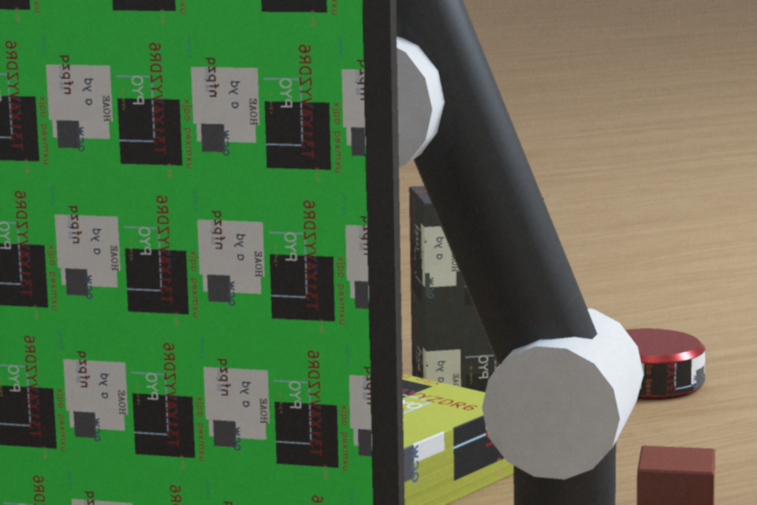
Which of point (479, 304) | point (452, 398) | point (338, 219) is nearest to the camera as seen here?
point (338, 219)

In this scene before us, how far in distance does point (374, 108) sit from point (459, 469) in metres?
0.684

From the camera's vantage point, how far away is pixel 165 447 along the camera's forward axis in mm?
670

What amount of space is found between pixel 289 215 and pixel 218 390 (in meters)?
0.067

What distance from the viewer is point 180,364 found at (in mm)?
662

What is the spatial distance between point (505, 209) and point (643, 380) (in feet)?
1.825

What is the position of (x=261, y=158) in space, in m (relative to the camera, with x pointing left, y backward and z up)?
(0.038, -0.638, 0.030)

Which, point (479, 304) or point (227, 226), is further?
point (479, 304)

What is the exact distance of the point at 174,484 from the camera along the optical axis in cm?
67.3

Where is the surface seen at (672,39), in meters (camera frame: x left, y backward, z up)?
(-0.534, -3.553, 0.388)

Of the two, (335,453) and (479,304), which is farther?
(479,304)

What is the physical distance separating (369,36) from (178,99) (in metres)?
0.068

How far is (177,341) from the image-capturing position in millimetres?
660

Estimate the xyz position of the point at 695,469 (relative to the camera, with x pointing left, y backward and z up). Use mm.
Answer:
(-194, -1197, -133)

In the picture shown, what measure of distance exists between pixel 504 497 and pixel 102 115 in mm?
694

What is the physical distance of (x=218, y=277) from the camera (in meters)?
0.651

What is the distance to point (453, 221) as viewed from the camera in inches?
37.70

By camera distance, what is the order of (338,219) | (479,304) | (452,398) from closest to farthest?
1. (338,219)
2. (479,304)
3. (452,398)

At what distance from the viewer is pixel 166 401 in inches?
26.23

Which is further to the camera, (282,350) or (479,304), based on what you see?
(479,304)

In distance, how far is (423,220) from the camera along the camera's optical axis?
4.685ft

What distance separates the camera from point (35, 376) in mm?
676

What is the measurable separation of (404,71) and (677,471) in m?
0.390
